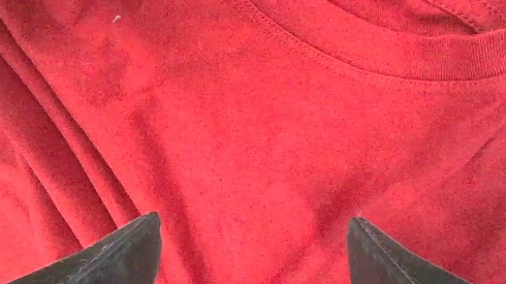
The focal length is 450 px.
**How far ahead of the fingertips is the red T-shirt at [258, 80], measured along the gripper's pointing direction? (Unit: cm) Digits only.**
7.7

